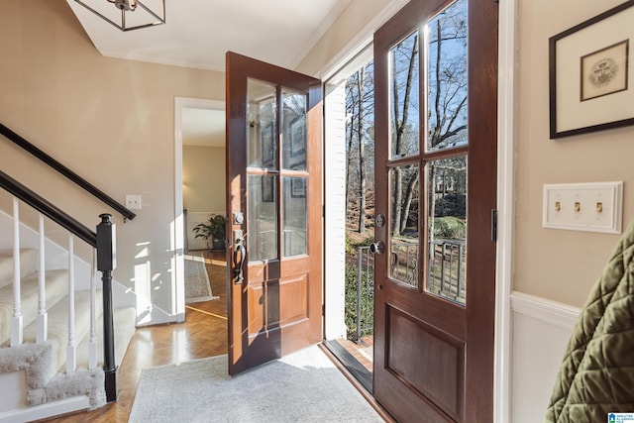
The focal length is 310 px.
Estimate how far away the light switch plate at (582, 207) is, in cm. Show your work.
Edges: (542, 206), (623, 207)
Physical size ~ 21.6 cm
Apparent size = sqrt((623 - 542)**2 + (207 - 206)**2) = 81 px
Depth = focal length * physical size / apparent size = 310 * 21.6 / 81 = 82.7 cm
